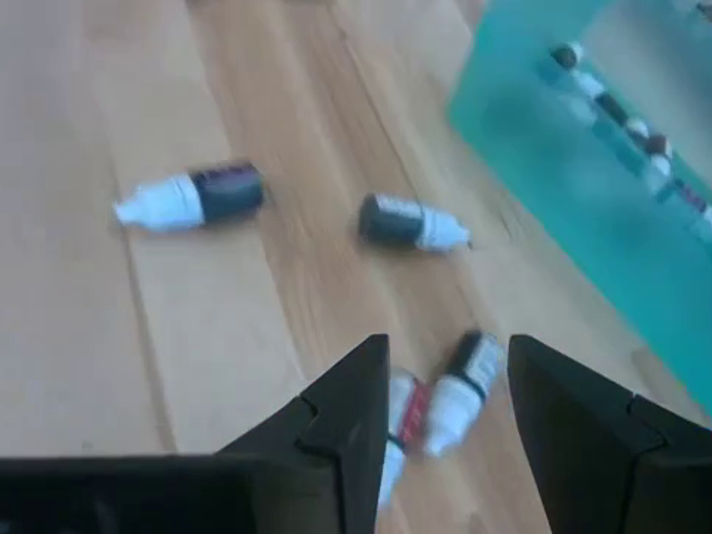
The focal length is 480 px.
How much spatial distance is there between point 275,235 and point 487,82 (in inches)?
4.95

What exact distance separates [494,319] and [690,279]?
0.085 m

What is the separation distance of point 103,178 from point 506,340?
169 millimetres

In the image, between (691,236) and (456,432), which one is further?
(691,236)

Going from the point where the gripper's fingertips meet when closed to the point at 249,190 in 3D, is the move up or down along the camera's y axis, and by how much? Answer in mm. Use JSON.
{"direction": "up", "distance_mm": 47}

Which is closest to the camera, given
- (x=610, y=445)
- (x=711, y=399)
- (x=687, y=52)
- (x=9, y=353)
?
(x=610, y=445)

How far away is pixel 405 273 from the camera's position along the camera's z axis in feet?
0.668

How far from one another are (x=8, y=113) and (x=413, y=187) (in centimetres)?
15.8

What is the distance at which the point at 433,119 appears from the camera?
0.256m

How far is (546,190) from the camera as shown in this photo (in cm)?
23.0

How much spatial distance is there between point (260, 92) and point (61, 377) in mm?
143

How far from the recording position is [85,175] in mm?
181

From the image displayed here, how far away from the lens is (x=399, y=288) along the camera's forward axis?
19.9cm

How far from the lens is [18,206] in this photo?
0.169 metres

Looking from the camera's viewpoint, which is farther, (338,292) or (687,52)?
(687,52)

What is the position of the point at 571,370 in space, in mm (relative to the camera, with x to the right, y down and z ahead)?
(38, 18, 81)

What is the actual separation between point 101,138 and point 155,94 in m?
0.031

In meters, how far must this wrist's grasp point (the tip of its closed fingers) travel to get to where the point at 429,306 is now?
0.092

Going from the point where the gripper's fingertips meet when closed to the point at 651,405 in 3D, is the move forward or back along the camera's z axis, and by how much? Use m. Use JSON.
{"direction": "back", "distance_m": 0.041}

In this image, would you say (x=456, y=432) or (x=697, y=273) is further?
(x=697, y=273)

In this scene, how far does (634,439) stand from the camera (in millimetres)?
57

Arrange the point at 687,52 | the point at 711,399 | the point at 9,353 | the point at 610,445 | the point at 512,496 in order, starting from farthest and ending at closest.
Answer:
the point at 687,52 > the point at 711,399 > the point at 512,496 > the point at 9,353 > the point at 610,445

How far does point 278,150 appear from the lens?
214mm

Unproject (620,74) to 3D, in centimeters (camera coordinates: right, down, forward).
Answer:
(19.7, -14.3, 33.9)

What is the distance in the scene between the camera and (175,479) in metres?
0.037

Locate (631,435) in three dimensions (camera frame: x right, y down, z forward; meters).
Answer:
(0.036, 0.022, 0.059)

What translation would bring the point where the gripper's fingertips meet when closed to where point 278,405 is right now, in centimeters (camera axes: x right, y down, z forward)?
(-4.7, 2.7, 5.5)
